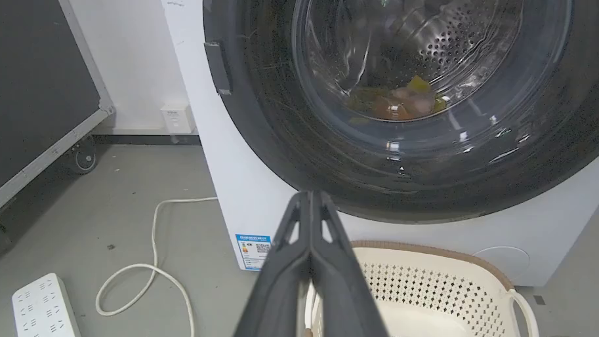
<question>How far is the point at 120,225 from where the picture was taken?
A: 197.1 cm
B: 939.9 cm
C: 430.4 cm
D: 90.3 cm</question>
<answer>D</answer>
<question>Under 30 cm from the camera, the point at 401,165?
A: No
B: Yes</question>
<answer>A</answer>
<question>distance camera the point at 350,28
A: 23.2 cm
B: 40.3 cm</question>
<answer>B</answer>
